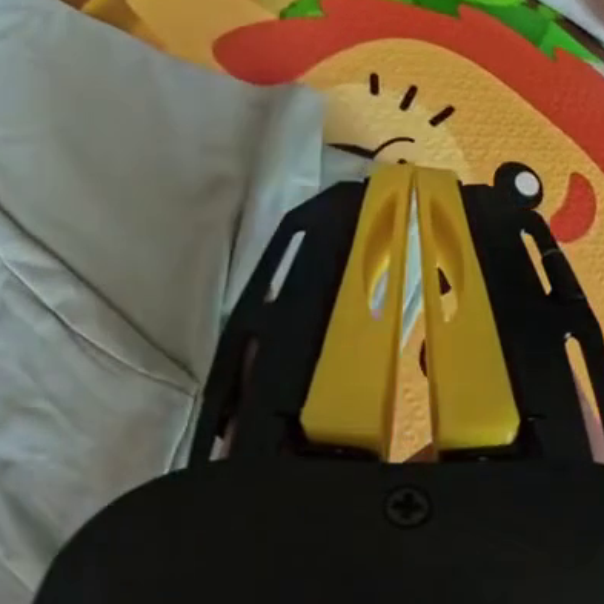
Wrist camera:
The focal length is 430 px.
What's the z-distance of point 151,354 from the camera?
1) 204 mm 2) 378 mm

1) 204 mm

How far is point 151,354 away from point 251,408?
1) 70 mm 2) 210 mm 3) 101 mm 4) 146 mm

4) 146 mm

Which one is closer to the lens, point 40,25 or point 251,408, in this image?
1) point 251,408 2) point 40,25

1) point 251,408

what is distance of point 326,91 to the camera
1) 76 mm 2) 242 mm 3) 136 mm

2) 242 mm

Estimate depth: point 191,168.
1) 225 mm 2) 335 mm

1) 225 mm

